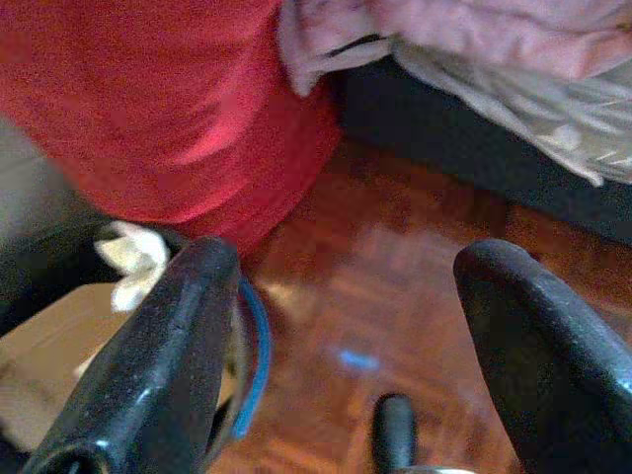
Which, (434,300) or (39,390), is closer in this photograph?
(39,390)

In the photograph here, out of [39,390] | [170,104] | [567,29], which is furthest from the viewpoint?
[39,390]

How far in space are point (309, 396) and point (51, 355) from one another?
38.3cm

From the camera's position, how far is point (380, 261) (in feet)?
2.363

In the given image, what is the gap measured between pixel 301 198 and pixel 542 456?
69.0 cm

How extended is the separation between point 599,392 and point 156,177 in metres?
0.343

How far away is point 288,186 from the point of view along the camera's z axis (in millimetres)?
659

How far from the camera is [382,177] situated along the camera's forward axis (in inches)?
30.24

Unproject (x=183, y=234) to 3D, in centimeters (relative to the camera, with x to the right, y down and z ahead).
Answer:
(-14.9, -0.1, 44.4)

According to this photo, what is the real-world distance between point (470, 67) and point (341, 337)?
457mm

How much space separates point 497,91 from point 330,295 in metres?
0.414

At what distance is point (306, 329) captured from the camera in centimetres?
69.0

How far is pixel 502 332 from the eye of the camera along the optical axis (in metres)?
0.080

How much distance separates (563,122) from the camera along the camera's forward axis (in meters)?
0.447

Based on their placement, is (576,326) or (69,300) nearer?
(576,326)

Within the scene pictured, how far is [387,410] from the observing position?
0.643 metres

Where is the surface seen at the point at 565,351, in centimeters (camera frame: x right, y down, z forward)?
(3.9, 1.8, 6.2)

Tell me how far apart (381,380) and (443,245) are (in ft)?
0.862

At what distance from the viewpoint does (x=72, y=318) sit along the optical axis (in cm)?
45.4

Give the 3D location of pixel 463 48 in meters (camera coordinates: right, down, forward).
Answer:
(0.135, -0.173, 0.368)

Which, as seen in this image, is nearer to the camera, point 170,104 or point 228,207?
point 170,104

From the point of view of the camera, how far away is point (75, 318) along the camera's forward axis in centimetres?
45.5

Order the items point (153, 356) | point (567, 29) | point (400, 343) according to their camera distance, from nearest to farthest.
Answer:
point (153, 356) < point (567, 29) < point (400, 343)
